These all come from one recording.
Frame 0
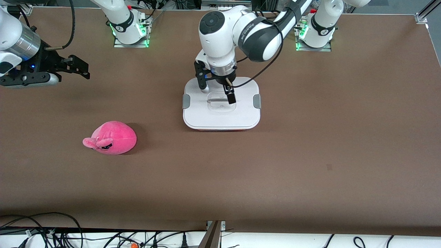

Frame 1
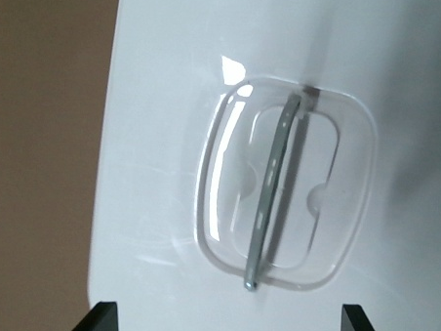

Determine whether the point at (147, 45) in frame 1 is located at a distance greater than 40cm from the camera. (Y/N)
N

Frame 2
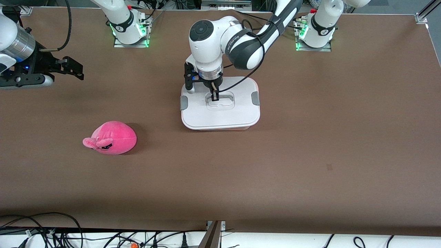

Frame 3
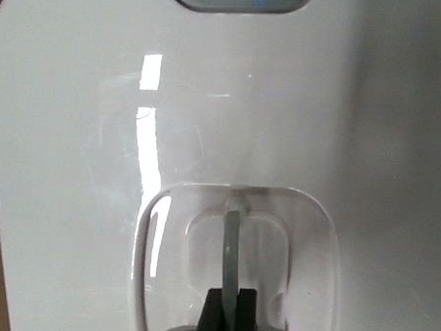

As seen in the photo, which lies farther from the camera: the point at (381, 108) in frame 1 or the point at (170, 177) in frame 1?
The point at (170, 177) in frame 1

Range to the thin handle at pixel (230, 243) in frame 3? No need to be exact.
Approximately 16cm

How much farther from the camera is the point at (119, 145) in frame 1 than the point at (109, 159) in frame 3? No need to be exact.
5cm

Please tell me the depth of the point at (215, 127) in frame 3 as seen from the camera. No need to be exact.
Approximately 18cm

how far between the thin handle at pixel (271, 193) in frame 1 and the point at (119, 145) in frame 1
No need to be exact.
Approximately 10cm

